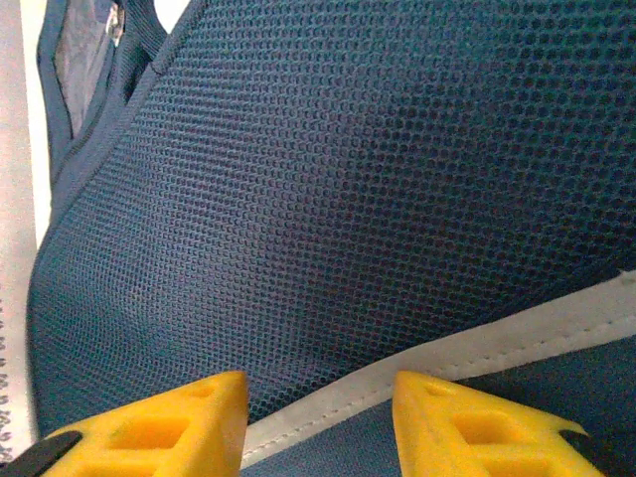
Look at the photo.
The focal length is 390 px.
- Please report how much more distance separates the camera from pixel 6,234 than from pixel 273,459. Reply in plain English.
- The camera's distance to pixel 6,234 is greater than its distance to pixel 273,459 by 471 millimeters.
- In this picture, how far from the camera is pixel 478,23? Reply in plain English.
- The camera's distance to pixel 478,23 comes out to 78 millimeters.
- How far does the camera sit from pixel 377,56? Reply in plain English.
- The photo places pixel 377,56 at a depth of 87 millimeters.
